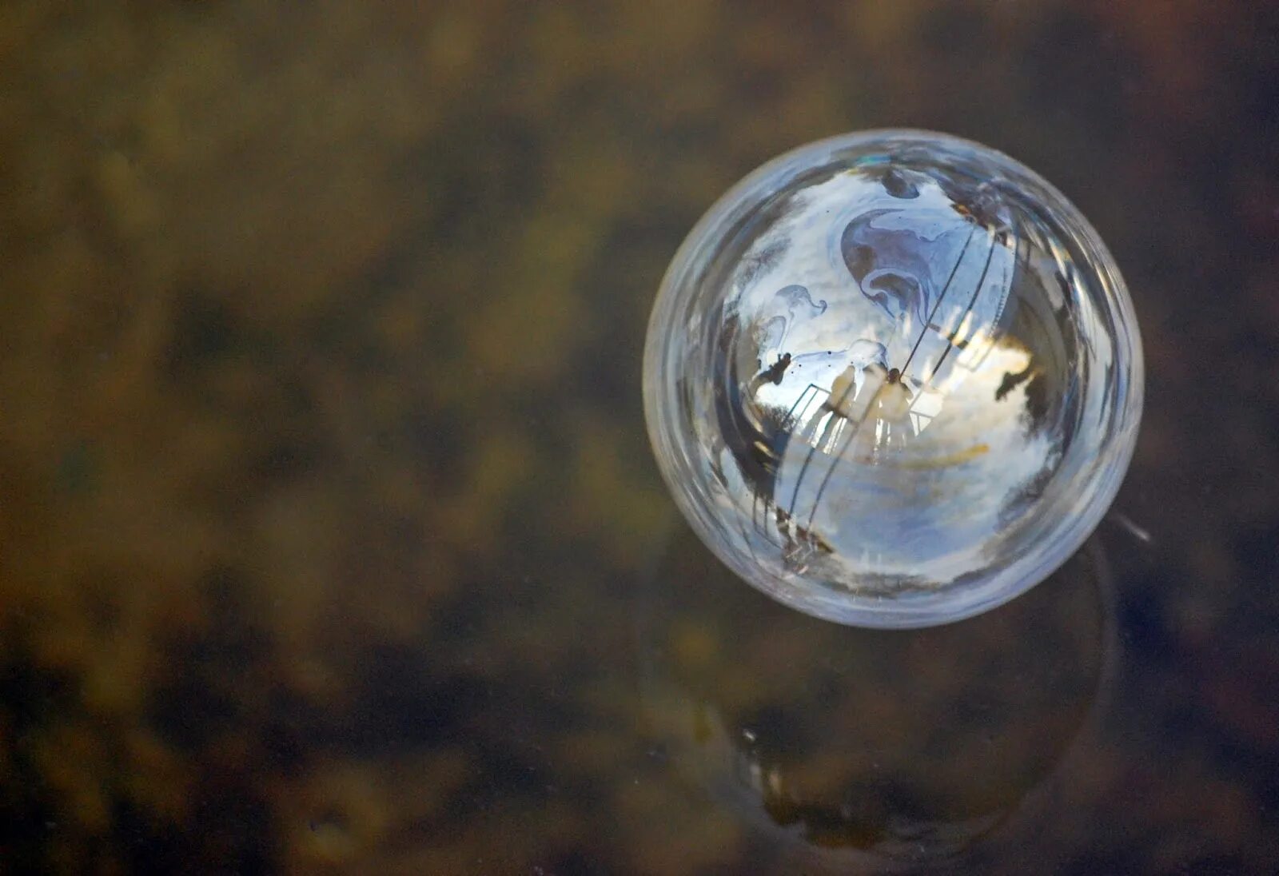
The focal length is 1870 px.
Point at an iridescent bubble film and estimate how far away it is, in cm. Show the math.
Location: (894, 377)
Endpoints: (645, 389), (1140, 370)
Apparent size = √((1140 - 645)² + (389 - 370)²) = 495 px
True size ≈ 4.0 cm
Distance from the camera = focal length × true size / apparent size = 1870 × 4.0 / 495 = 15.1 cm
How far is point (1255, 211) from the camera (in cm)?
18.8
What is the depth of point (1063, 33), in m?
0.191
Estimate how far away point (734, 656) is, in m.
0.187
